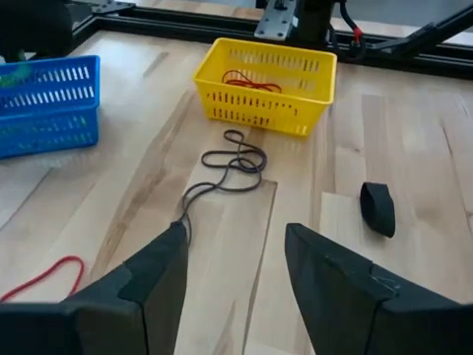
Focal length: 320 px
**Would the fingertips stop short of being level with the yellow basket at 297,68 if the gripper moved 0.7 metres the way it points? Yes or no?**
No

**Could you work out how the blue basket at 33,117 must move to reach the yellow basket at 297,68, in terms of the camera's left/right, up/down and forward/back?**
0.279 metres to the right, 0.082 metres up, 0.100 metres forward

